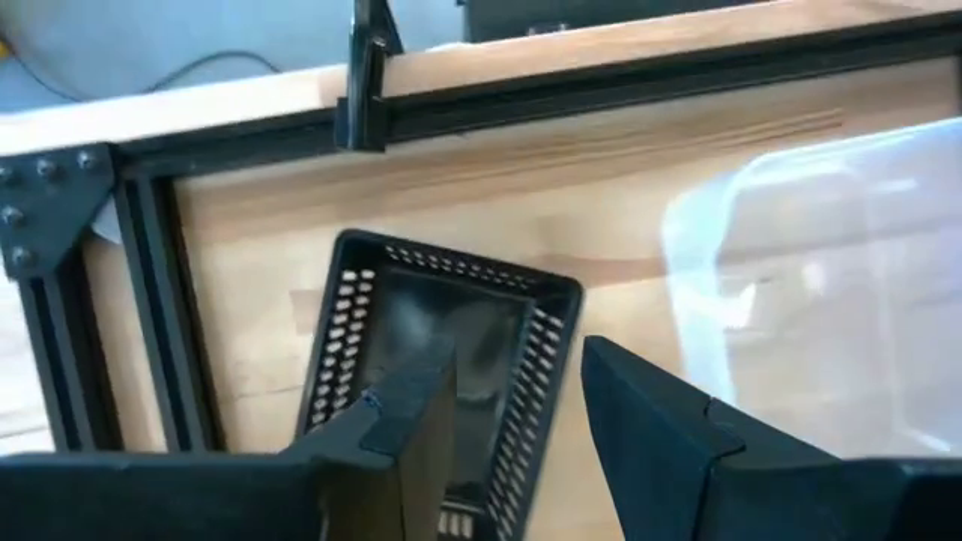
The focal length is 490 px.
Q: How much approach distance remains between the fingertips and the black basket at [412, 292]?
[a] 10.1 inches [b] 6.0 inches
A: b
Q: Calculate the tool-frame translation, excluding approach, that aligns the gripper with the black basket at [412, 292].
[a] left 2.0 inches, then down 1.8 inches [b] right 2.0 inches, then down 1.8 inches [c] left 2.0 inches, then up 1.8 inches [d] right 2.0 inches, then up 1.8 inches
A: a
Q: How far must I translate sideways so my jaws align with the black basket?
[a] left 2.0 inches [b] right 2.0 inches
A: a
